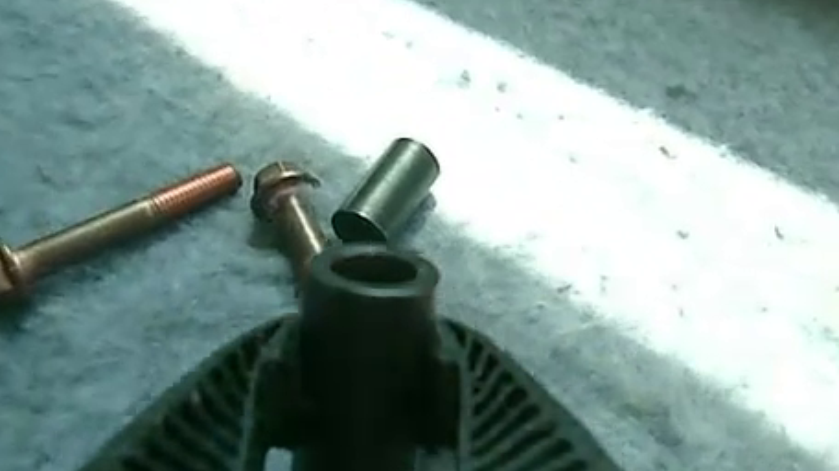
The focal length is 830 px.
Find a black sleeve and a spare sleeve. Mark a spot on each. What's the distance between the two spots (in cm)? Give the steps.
Black sleeve: at (363, 372), depth ≈ 11.2 cm
Spare sleeve: at (390, 190), depth ≈ 23.2 cm
Offset across the image ≈ 2.3 cm
Depth offset = 23.2 − 11.2 = 12.0 cm
Distance = √(offset across the image² + depth offset²) = √(2.3² + 12.0²) = 12.2 cm
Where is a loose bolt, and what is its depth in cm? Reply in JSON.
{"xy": [102, 230], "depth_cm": 22.4}
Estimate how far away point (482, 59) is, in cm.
29.7
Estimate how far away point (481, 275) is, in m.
0.233
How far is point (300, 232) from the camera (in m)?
0.227
